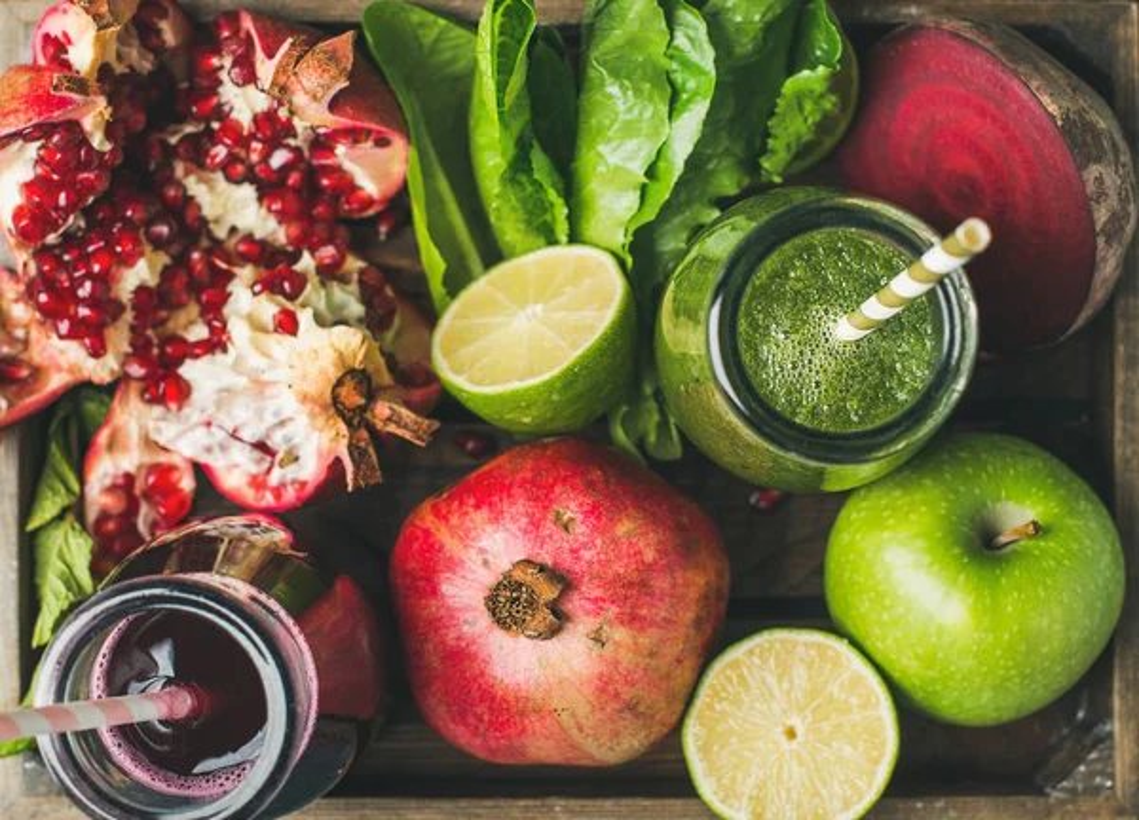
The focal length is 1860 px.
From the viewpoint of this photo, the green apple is 49 centimetres away.
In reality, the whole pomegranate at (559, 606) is 9 centimetres wide.
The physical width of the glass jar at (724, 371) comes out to 8 centimetres.
